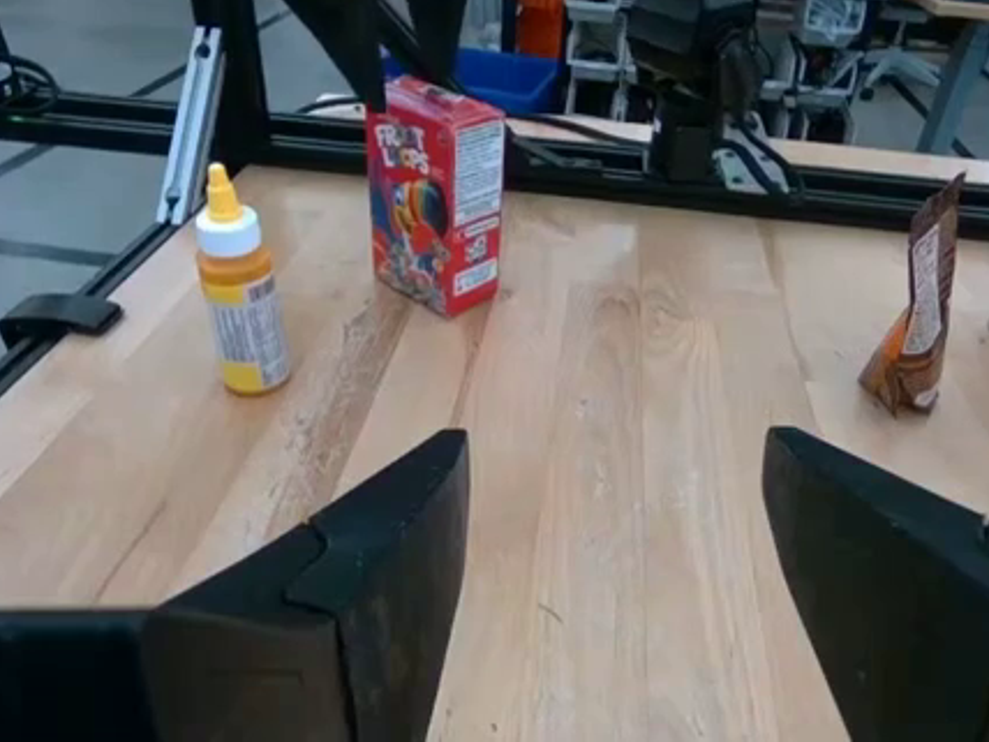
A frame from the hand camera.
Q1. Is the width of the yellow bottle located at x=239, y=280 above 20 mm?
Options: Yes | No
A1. Yes

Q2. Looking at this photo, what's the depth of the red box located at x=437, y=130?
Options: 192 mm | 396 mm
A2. 396 mm

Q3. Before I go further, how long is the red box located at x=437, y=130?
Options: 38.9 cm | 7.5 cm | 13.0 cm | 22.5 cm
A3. 13.0 cm

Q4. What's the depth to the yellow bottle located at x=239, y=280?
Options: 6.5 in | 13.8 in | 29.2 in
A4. 13.8 in

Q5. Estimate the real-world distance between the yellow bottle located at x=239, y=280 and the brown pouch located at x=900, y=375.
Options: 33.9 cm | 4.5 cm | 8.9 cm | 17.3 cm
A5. 33.9 cm

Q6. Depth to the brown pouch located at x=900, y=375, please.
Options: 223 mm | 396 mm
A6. 396 mm

